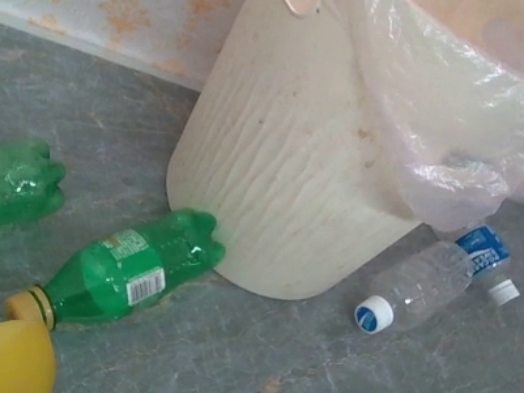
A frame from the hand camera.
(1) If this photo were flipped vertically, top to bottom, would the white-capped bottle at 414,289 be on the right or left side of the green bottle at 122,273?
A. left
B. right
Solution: B
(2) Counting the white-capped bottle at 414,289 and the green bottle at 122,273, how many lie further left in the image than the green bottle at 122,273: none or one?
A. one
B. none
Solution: B
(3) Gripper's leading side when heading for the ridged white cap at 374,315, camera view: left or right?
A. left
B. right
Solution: B
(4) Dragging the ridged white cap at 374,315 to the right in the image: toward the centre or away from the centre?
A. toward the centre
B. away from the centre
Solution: B
